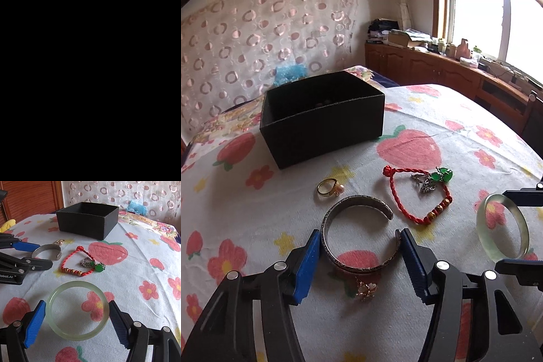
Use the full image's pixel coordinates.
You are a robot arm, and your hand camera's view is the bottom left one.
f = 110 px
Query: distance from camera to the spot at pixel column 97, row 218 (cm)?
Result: 19.8 cm
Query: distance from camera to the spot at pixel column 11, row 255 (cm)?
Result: 20.3 cm
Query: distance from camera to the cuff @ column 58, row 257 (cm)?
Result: 18.6 cm
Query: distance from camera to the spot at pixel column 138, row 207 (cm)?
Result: 153.1 cm
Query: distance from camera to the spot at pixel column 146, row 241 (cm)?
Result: 24.1 cm
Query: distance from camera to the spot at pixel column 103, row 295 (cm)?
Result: 11.9 cm
